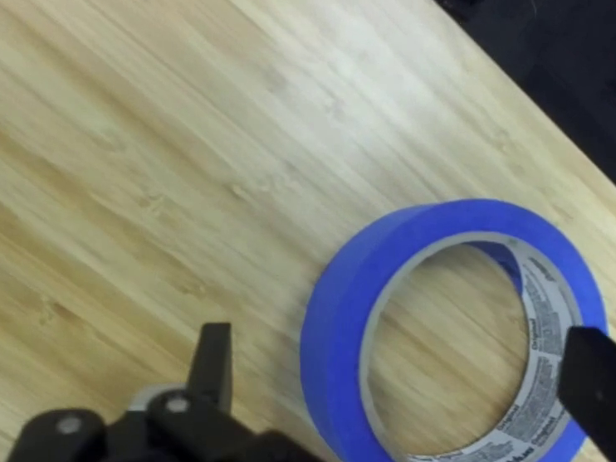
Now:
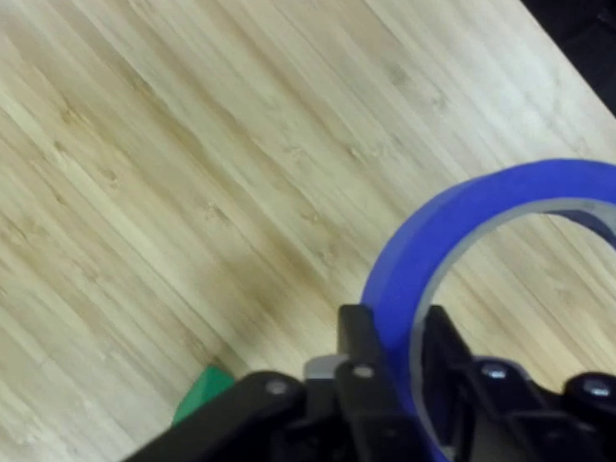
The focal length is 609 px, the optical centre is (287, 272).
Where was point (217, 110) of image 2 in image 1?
[29, 162]
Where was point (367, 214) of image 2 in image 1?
[268, 269]
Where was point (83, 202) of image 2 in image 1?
out of view
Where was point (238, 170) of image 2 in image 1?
[78, 242]
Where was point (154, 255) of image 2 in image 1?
out of view
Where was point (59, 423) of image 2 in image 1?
out of view
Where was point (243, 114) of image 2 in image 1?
[69, 161]
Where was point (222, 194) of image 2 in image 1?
[60, 281]
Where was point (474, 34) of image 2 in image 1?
[359, 17]
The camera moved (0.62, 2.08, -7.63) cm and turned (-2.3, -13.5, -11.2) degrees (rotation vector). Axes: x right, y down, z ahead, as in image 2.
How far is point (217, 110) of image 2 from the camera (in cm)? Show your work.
Same point in image 1: (29, 162)
Lens distortion: small
Without the rotation = (29, 162) rotated by (2.3, 13.5, 11.2) degrees = (210, 112)
Parallax in x = 210 - 217 = -7 px, too small to triangulate
Estimated depth ≈ 26.5 cm
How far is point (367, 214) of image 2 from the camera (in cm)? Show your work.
Same point in image 1: (268, 269)
Lens distortion: small
Without the rotation = (268, 269) rotated by (2.3, 13.5, 11.2) degrees = (416, 255)
Parallax in x = 416 - 367 = 49 px
Pixels from centre = 416 - 287 = 129 px
Depth = (focal length × move right - pixels from centre × move ahead) / parallax = (609 × 0.62 - 129 × (-7.63)) / 49 = (377.58 - (-984.27)) / 49 = 1361.85 / 49 = 27.8 cm
